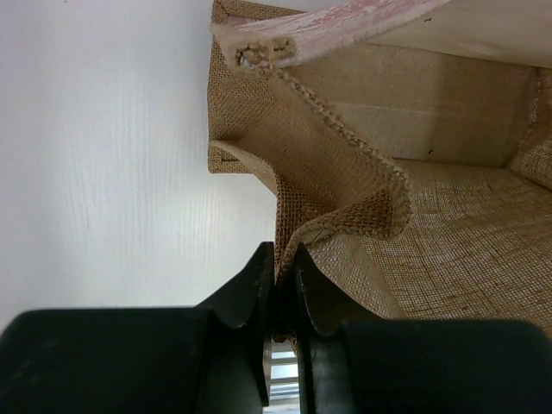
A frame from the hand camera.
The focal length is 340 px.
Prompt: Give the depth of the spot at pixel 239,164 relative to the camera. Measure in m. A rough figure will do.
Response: About 0.32m

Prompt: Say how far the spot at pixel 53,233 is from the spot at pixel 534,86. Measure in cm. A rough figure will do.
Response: About 50cm

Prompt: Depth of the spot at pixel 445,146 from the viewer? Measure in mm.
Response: About 354mm

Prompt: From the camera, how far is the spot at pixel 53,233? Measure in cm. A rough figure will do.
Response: About 31cm

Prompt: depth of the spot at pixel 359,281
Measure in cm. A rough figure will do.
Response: About 18cm

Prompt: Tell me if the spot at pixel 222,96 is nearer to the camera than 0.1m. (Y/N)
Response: N

